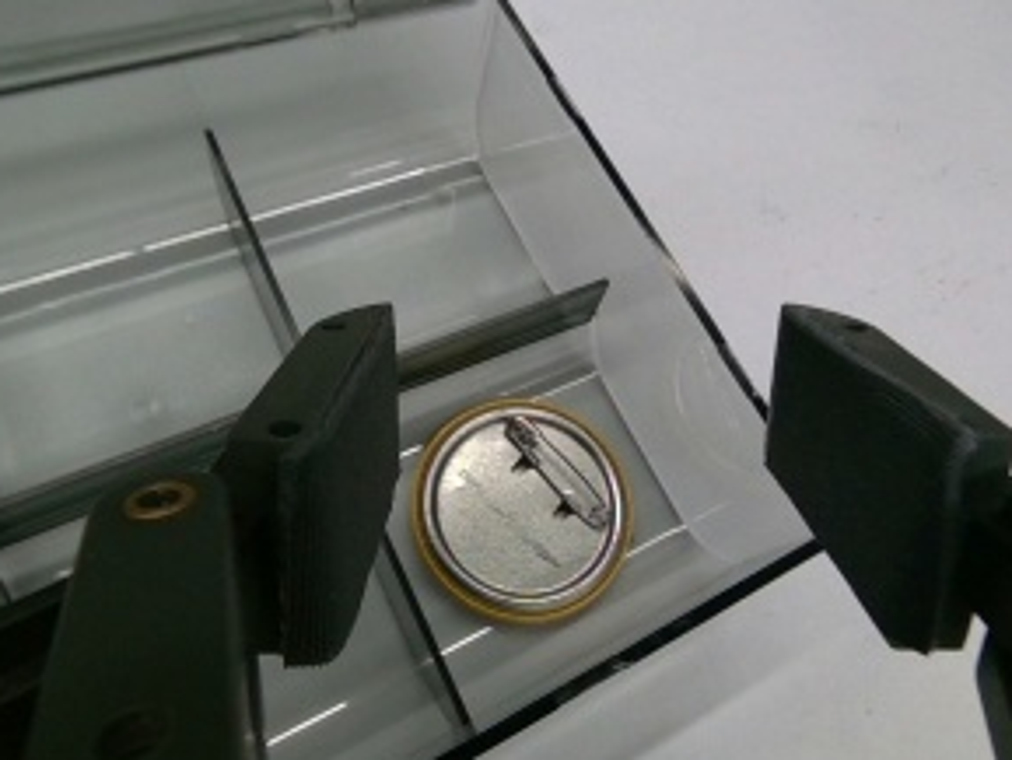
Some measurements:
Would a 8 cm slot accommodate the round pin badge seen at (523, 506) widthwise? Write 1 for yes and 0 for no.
1
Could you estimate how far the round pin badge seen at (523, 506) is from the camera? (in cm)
I'd estimate 15.3 cm.
